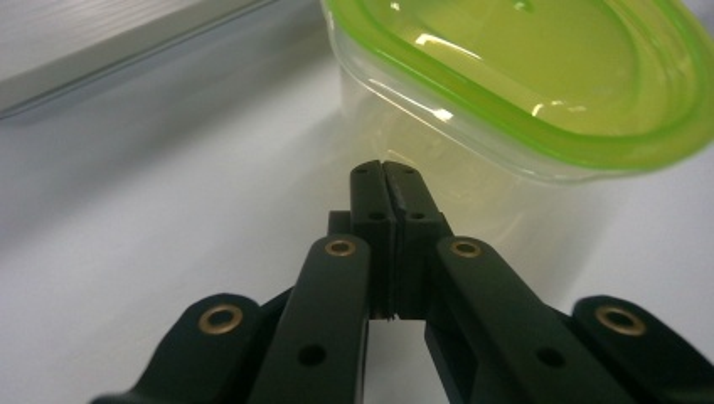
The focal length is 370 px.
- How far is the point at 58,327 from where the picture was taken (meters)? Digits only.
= 0.099
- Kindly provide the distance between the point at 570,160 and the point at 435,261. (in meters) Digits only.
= 0.111
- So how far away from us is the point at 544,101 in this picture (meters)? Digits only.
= 0.172
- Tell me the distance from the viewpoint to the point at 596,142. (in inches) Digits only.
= 6.4
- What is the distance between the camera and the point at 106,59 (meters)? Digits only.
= 0.130
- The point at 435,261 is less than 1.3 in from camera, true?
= No
